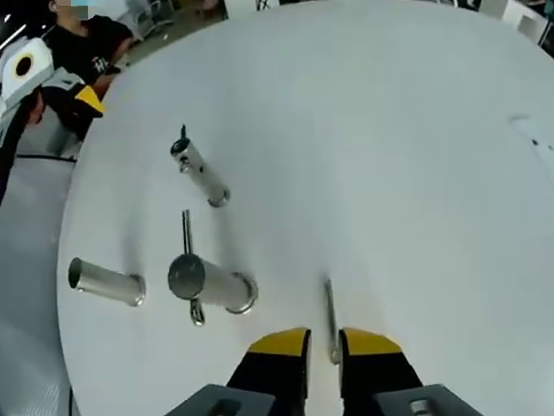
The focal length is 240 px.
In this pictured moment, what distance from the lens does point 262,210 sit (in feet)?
0.551

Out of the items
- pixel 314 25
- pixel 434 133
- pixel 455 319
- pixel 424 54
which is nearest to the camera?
pixel 455 319

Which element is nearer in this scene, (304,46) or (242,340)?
(242,340)

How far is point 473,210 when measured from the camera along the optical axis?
134mm

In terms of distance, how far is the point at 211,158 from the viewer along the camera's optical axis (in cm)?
20.1

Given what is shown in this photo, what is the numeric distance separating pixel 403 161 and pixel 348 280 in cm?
10.0

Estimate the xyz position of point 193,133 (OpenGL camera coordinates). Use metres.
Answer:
(-0.084, 0.074, -0.223)

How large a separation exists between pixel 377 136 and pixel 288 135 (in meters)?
0.073

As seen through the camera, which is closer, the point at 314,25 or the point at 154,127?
the point at 154,127

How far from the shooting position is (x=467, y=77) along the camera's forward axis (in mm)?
201

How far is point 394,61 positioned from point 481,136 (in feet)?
0.453

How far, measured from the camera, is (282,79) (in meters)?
0.236

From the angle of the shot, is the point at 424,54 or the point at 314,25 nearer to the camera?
the point at 424,54

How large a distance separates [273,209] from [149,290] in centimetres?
11.4

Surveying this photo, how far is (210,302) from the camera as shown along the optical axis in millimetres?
103

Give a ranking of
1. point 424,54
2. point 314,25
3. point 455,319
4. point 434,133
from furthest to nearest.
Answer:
point 314,25, point 424,54, point 434,133, point 455,319

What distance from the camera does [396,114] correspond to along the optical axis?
186 mm

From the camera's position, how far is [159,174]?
20.8 centimetres

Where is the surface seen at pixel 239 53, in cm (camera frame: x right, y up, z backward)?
(-6.0, 21.8, -28.9)

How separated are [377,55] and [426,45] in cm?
10.4

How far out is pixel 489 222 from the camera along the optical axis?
5.00 inches

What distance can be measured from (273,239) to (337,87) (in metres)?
0.163

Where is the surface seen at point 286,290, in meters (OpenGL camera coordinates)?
(0.005, -0.050, -0.140)
